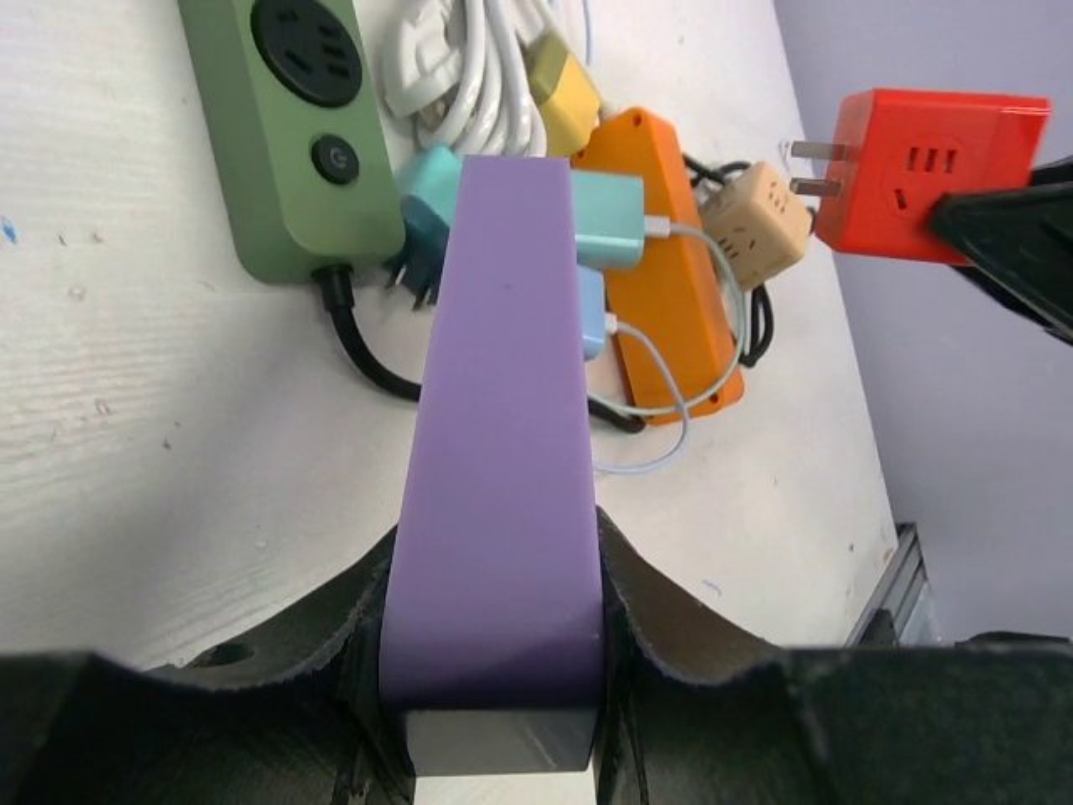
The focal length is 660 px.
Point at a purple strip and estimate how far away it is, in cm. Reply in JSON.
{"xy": [505, 436], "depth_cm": 11.5}
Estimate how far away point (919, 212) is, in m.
0.237
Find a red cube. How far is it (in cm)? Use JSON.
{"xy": [931, 175], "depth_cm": 23.2}
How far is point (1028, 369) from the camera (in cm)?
69.0
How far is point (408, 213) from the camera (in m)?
0.233
